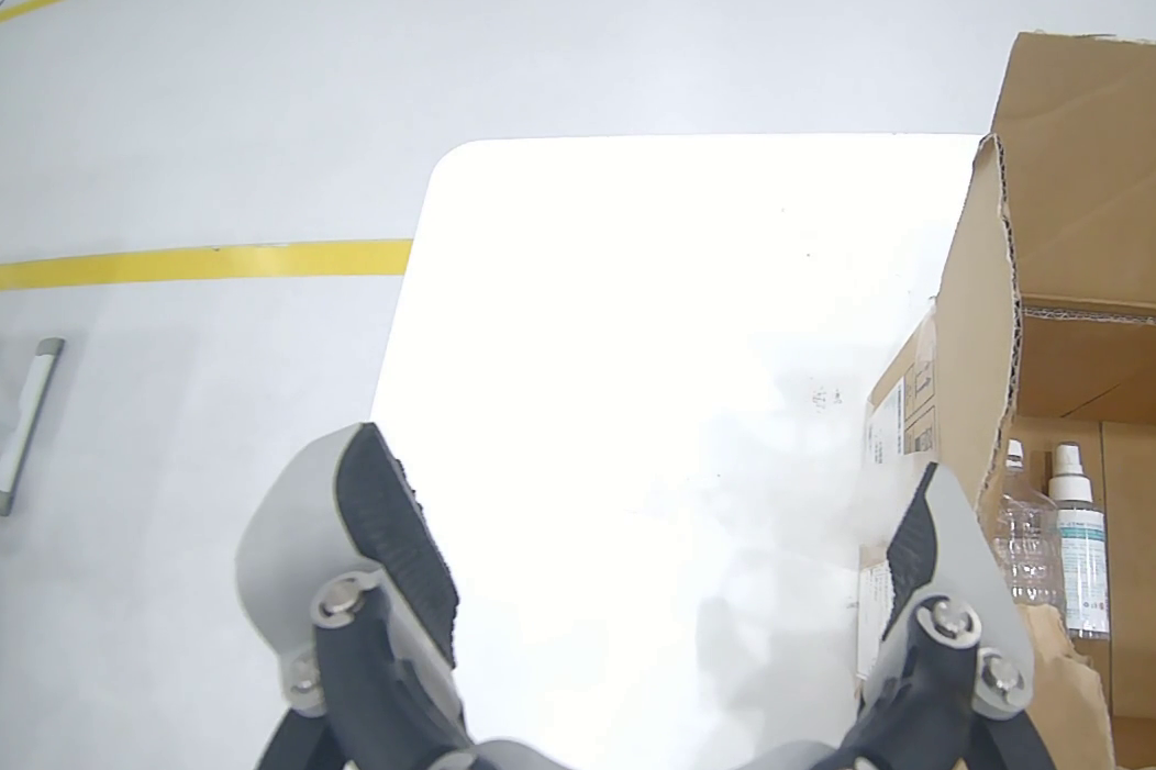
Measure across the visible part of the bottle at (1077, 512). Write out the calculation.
Real size ≈ 14.0 cm
Opposite edges: (1069, 443), (1093, 637)
Apparent size = √((1093 − 1069)² + (637 − 443)²) = 195 px
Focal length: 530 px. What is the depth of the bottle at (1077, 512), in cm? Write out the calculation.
Depth = focal length × real size ÷ apparent size = 530 × 14.0 ÷ 195 = 38.1 cm
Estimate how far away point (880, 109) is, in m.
1.249
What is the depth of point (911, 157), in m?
0.495
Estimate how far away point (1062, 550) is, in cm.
35.2
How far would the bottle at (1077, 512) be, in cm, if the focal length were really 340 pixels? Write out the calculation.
Depth = focal length × real size ÷ apparent size = 340 × 14.0 ÷ 195 = 24.4 cm
